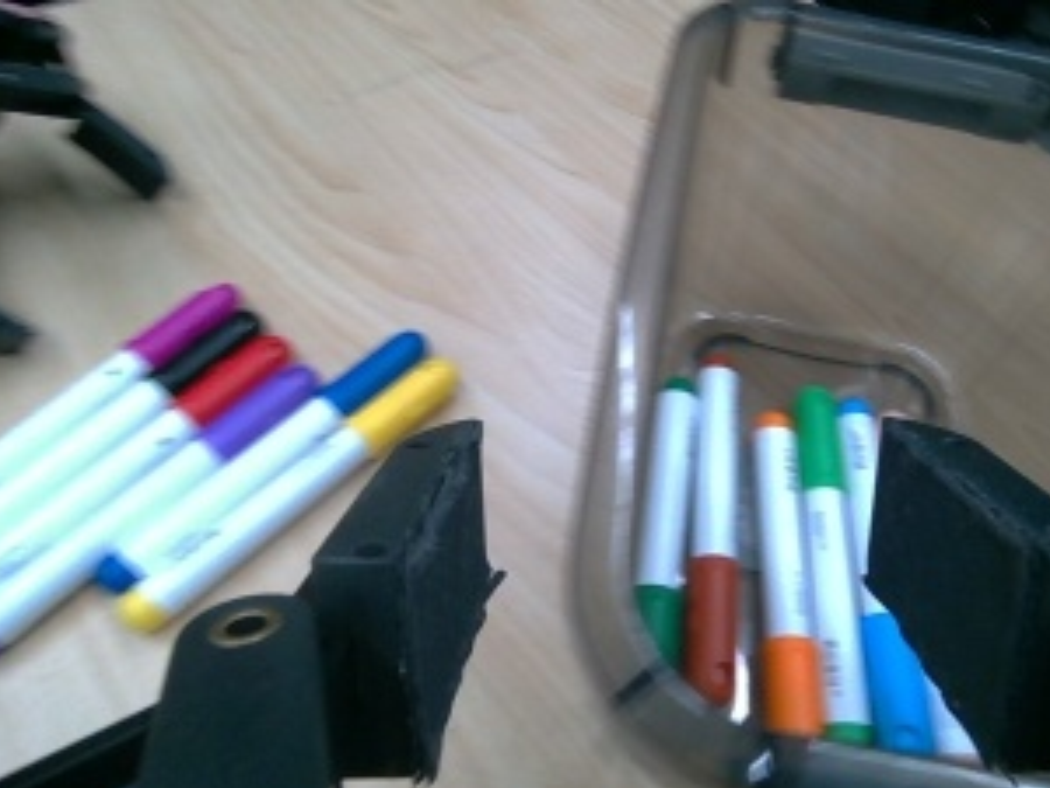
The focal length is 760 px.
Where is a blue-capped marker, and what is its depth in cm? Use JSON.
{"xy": [166, 541], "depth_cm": 24.1}
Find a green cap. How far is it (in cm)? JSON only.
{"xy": [820, 446], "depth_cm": 28.0}
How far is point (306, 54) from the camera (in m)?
0.42
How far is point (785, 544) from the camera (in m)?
0.26
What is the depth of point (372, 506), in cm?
8.0
